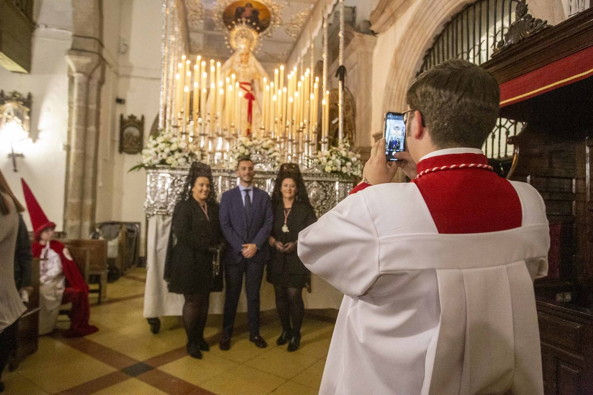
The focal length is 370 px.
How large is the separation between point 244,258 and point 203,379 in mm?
1156

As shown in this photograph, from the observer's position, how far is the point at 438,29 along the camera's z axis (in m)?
5.28

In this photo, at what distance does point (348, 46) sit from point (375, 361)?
22.7 ft

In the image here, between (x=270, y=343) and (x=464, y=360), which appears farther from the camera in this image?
(x=270, y=343)

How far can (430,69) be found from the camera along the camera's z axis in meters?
1.00

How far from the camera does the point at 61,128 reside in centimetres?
755

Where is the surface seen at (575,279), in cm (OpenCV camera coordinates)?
(202, 59, 267)

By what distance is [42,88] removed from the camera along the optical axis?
24.6 feet

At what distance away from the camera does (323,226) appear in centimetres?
98

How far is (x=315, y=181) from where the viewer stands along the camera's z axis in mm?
4547

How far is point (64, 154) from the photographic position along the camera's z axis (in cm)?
754

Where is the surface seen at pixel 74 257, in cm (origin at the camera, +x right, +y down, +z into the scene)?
(-285, 77, 475)

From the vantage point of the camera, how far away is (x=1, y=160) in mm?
7199

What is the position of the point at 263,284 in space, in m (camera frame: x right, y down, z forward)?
(-0.41, 1.08, 4.60)

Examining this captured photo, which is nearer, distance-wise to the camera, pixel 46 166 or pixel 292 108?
pixel 292 108

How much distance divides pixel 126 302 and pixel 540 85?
558 centimetres

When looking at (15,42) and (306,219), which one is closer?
(306,219)

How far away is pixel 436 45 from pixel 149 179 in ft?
14.7

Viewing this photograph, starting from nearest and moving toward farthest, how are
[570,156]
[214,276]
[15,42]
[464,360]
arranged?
[464,360]
[570,156]
[214,276]
[15,42]

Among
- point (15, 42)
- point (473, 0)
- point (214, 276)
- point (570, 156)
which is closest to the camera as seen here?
point (570, 156)

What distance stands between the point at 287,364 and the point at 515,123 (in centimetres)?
291

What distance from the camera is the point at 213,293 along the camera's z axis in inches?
175

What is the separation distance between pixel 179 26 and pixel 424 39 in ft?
15.9
